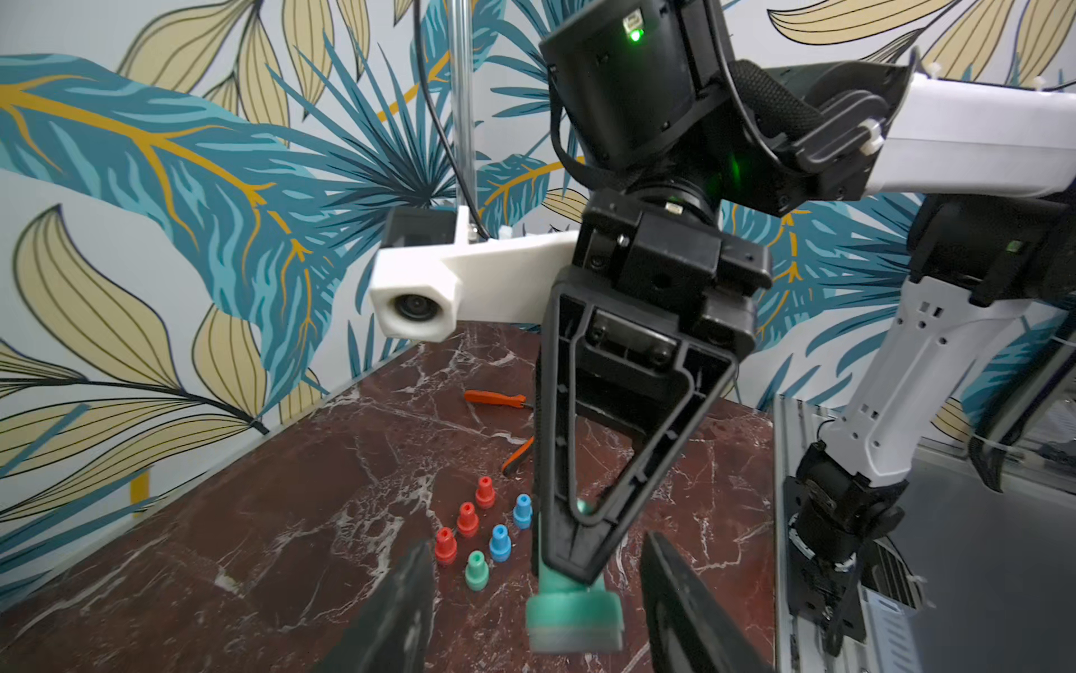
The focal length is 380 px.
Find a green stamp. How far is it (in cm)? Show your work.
Pixel: (573, 612)
Edges: (526, 606), (621, 606)
Size in the image = 621 − 526 = 95 px
Physical size ≈ 2.4 cm
Distance = focal length × physical size / size in the image = 380 × 2.4 / 95 = 9.6 cm
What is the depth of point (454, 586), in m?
0.426
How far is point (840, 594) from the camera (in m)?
0.425
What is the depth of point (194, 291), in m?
0.494
